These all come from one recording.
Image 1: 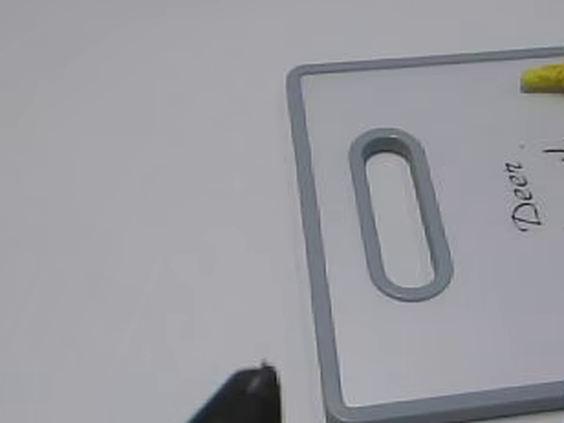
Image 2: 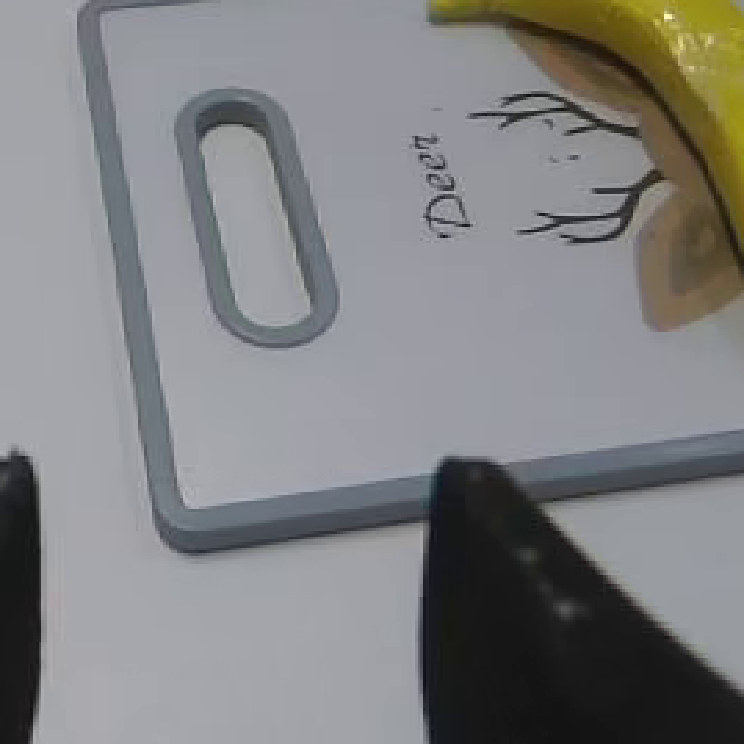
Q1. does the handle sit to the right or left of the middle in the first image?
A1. Right.

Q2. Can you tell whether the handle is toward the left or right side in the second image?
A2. Left.

